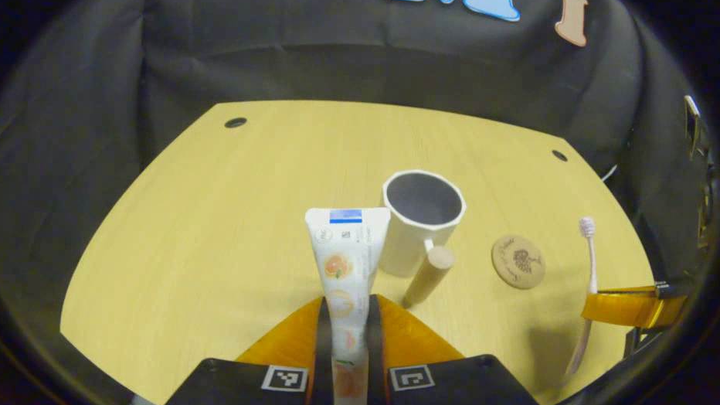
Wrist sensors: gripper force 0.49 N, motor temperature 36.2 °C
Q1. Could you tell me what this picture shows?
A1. A gripper holds a white tube with orange fruit pictures over a pale wooden table with a white mug and a round coaster, while another gripper on the right holds a toothbrush.

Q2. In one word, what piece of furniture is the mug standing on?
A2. Table

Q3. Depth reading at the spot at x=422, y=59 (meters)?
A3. 0.58

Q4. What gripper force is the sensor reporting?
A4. 0.49 N

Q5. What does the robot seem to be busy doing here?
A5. Handling toothpaste and a toothbrush

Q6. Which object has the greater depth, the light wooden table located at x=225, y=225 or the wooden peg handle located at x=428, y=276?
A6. light wooden table

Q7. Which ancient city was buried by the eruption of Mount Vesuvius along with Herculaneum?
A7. Pompeii was buried by the eruption in AD 79.

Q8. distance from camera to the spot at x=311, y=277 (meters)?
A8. 0.27

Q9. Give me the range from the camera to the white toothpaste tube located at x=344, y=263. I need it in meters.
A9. 0.12

